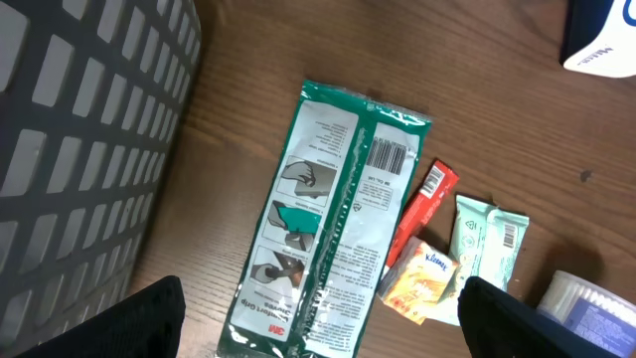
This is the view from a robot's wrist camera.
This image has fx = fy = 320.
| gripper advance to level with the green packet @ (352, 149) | 0.24 m |
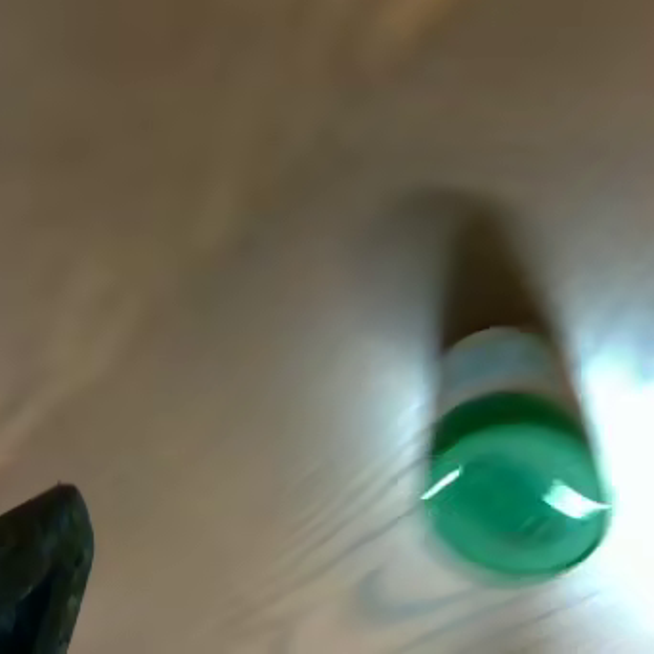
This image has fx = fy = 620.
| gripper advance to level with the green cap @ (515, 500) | 0.08 m |
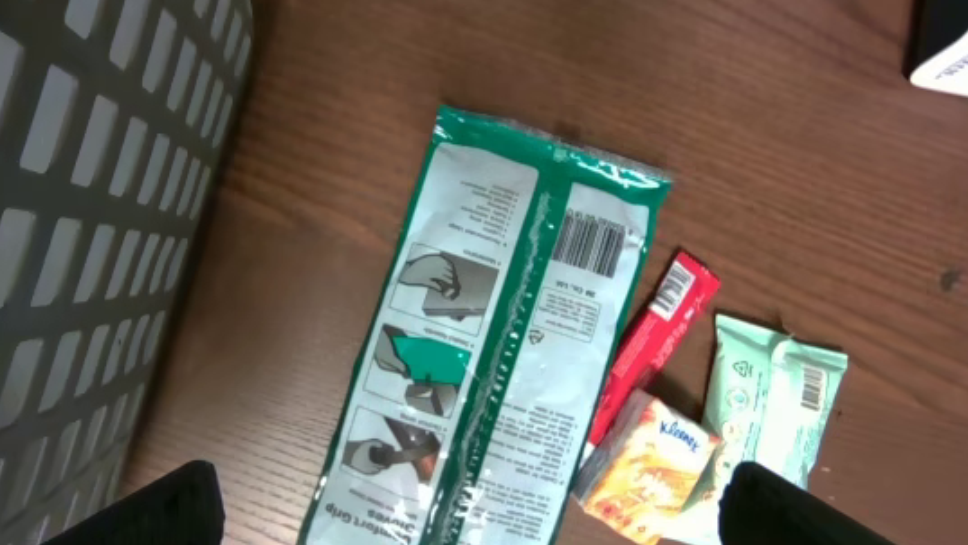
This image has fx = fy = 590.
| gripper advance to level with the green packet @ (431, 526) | 0.16 m |
